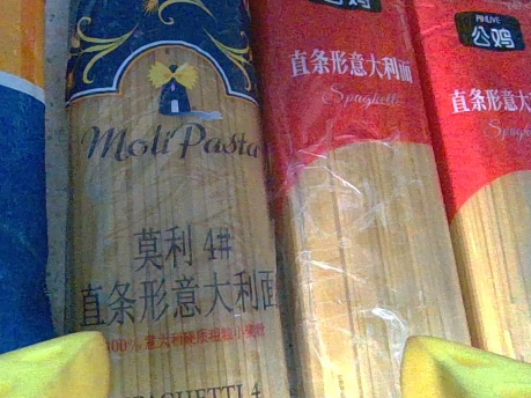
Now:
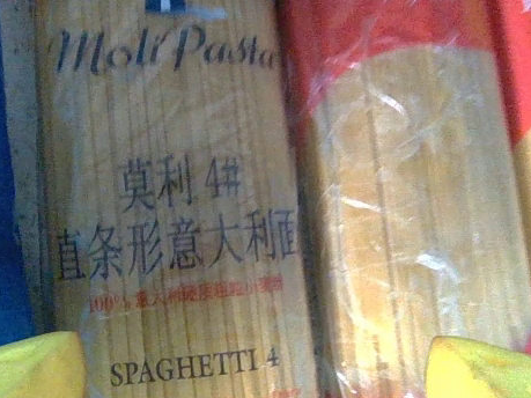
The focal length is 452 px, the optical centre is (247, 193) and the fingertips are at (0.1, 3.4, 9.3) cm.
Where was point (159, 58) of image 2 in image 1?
[169, 149]
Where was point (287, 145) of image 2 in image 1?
[268, 218]
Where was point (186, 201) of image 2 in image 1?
[188, 262]
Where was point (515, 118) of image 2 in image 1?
[449, 197]
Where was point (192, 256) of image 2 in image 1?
[192, 307]
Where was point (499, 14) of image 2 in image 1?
[433, 116]
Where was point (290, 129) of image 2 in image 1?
[271, 205]
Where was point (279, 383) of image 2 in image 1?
out of view
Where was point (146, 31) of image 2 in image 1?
[159, 128]
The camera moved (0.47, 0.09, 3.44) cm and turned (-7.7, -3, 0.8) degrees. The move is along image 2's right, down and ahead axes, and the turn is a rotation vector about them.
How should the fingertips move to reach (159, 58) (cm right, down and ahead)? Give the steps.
Same point in image 1: (169, 149)
Lens distortion: small
With the camera's turn undone = (169, 149) rotated by (7.7, 3, -0.8) degrees = (191, 88)
Shift in x = 191 - 159 = 32 px
Pixels from centre = 191 - 247 = -56 px
Depth = (focal length × move right - pixels from centre × move ahead) / shift = (452 × 0.47 - (-56) × 3.44) / 32 = (212.44 - (-192.64)) / 32 = 405.08 / 32 = 12.7 cm
Right of the camera = (x - centre x) × depth / focal length = (159 - 247) × 12.7 / 452 = -2.5 cm
Down from the camera = (y - centre y) × depth / focal length = (58 - 193) × 12.7 / 452 = -3.8 cm
Offset = (right, down, depth) - fingertips = (-2.5, -3.8, 12.7) - (0.1, 3.4, 9.3) = (-2.6, -7.2, 3.4) cm
Would the fingertips close on that exact spot? no
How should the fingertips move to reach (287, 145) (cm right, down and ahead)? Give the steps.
Same point in image 1: (268, 218)
Lens distortion: small, but there's too little parallax to triangulate reliably
Depth by eye ≈ 14.1 cm
Right of the camera = (x - centre x) × depth / focal length = (287 - 247) × 14.1 / 452 = 1.2 cm
Down from the camera = (y - centre y) × depth / focal length = (145 - 193) × 14.1 / 452 = -1.5 cm
Offset = (right, down, depth) - fingertips = (1.2, -1.5, 14.1) - (0.1, 3.4, 9.3) = (1.1, -4.9, 4.8) cm
Would the fingertips close on that exact spot? no
